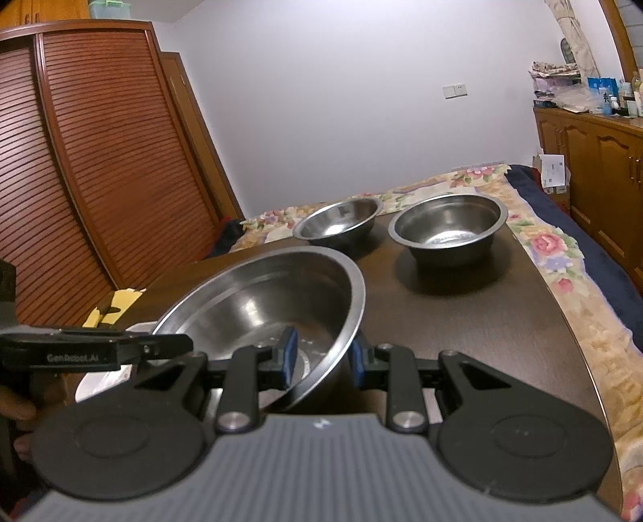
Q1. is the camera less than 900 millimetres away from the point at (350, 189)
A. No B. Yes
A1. A

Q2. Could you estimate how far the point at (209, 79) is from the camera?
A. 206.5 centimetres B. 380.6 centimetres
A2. A

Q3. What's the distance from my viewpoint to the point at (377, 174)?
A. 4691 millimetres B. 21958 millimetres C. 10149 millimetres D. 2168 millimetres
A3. D

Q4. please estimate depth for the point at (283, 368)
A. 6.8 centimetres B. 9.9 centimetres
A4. B

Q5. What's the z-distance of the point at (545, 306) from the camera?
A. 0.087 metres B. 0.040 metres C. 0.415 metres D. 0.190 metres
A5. D

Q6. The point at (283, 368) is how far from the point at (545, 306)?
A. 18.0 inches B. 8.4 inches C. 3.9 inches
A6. B

